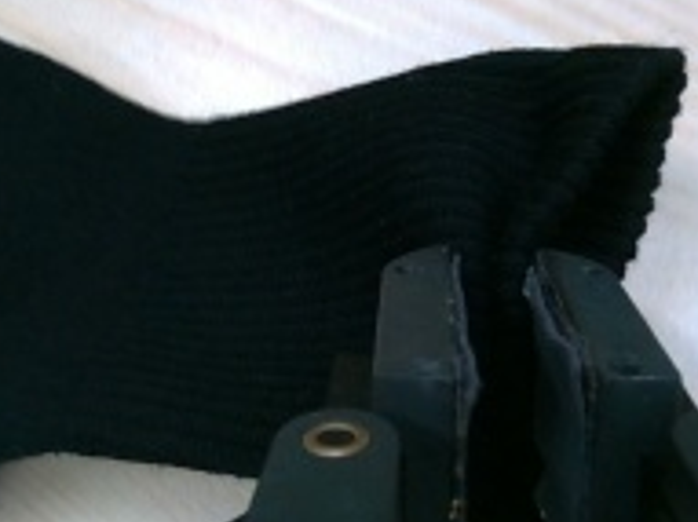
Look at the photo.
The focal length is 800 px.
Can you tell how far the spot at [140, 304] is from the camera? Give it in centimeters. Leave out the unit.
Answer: 15.3
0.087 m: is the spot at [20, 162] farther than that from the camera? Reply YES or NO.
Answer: YES
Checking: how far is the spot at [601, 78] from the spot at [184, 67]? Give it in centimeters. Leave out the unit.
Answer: 10.3
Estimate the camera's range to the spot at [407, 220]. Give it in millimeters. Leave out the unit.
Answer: 112
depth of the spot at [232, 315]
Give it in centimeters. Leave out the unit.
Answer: 13.9
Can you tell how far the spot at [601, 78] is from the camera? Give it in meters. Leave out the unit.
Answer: 0.109
